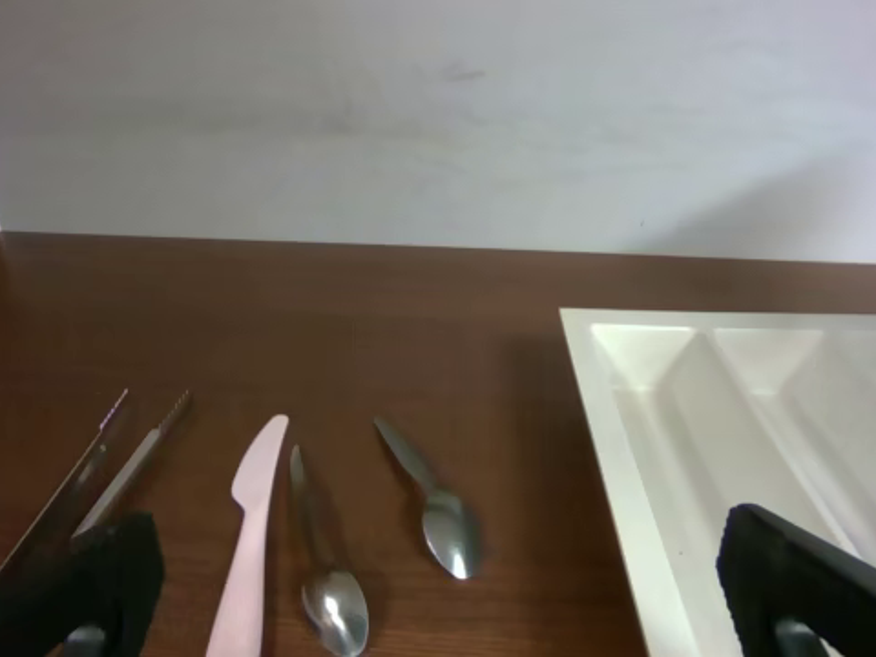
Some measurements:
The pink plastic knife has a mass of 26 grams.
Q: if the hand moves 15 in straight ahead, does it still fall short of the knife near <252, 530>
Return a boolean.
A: False
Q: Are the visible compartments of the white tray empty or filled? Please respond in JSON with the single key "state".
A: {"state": "empty"}
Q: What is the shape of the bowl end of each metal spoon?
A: Oval and rounded
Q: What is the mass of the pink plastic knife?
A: The pink plastic knife has a mass of 26 grams.
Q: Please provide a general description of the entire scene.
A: Several utensils, including two metal spoons and a pink plastic knife, lie on a dark brown wooden surface in front of a pale wall. A white tray with long compartments stands to the right, and dark gripper fingers appear at the lower edges of the view.
